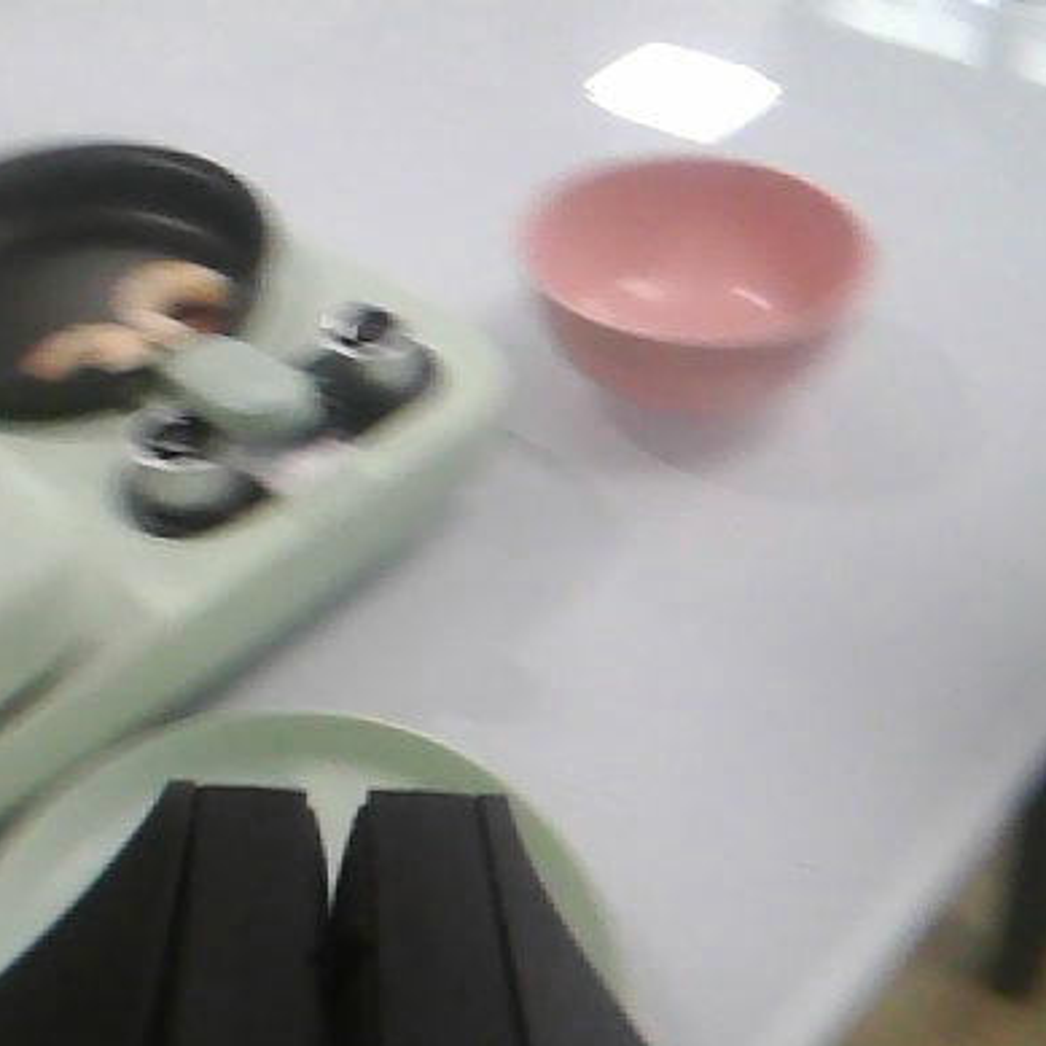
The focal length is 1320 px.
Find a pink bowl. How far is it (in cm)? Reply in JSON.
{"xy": [692, 275], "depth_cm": 56.7}
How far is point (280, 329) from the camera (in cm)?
50.0
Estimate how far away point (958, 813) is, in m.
0.397
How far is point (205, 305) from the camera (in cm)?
50.4
